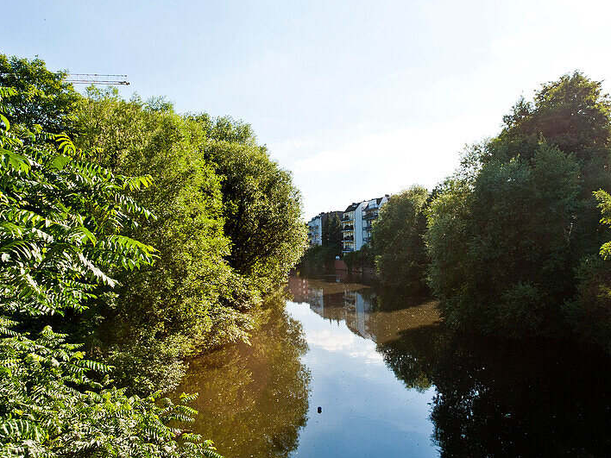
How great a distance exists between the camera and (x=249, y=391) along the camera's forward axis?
17.0 metres

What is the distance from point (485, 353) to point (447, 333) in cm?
524

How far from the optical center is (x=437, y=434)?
42.7 ft

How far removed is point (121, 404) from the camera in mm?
7519

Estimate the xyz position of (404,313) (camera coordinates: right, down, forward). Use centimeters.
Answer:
(889, 752, 3514)

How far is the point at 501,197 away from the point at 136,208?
21.1m

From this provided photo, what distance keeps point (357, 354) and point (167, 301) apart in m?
12.0

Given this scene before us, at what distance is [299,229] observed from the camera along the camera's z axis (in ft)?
102

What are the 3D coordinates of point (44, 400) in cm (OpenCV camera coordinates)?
(-385, 256, 638)

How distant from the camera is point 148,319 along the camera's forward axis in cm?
1536

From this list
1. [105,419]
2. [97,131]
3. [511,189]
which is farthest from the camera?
[511,189]

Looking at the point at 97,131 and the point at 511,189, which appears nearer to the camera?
the point at 97,131

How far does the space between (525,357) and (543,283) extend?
423cm

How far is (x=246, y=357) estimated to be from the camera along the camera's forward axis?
2204 cm

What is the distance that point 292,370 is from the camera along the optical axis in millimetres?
19990

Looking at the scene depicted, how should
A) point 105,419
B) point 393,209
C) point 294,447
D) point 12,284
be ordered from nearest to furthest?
point 12,284 → point 105,419 → point 294,447 → point 393,209

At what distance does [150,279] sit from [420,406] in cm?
1112

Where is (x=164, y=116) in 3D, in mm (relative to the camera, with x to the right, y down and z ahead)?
(-5952, -4809, 17943)

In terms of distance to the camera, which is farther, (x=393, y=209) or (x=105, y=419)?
(x=393, y=209)

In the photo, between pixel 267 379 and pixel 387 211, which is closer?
pixel 267 379

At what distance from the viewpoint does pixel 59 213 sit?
5.15 meters

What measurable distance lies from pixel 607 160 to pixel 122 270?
83.4ft

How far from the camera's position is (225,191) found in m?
28.5
